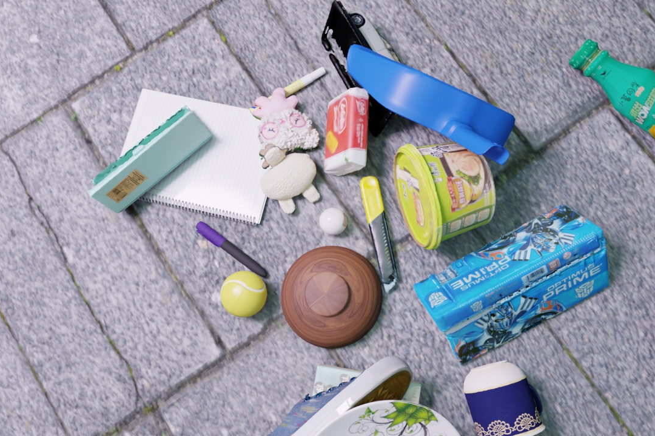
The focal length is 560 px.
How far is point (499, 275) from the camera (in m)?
0.719
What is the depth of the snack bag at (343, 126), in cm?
81.2
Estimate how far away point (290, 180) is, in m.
0.794
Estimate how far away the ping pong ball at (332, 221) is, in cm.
80.7
